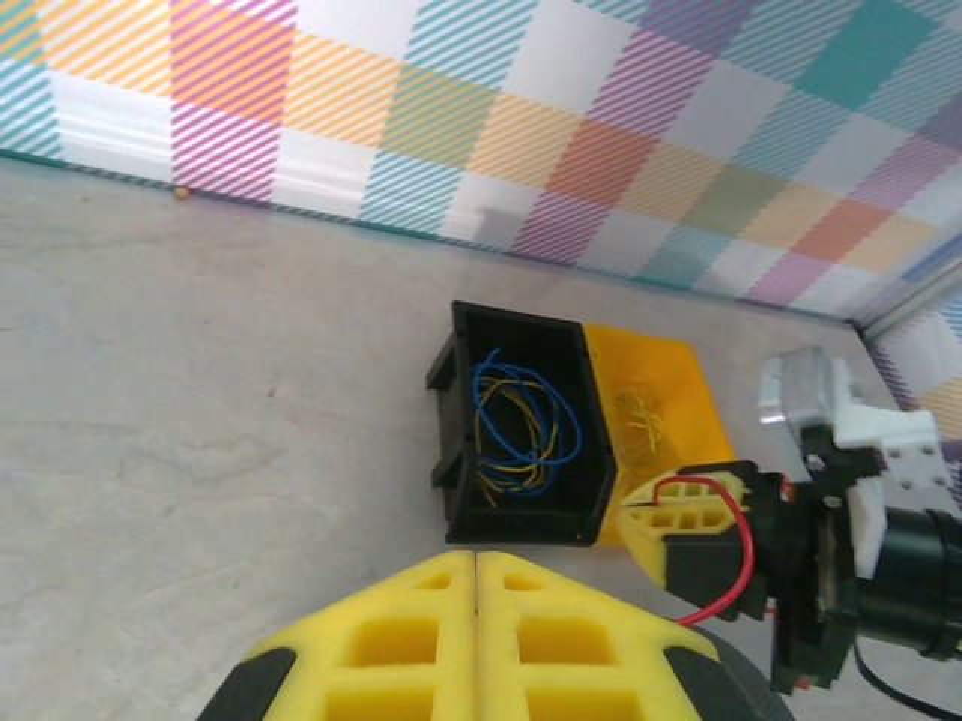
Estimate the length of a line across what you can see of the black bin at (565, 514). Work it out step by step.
True span ~ 18.0 cm
Opposite edges: (521, 314), (521, 541)
Span in pixels = 541 - 314 = 227 px
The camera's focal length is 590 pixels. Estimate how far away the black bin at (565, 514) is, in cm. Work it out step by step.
Distance = focal length * true span / span in pixels = 590 * 18.0 / 227 = 46.8 cm
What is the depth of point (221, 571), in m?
0.375
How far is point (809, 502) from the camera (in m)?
0.252
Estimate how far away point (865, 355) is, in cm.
83.2
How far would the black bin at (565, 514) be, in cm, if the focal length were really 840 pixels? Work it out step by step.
Distance = focal length * true span / span in pixels = 840 * 18.0 / 227 = 66.6 cm
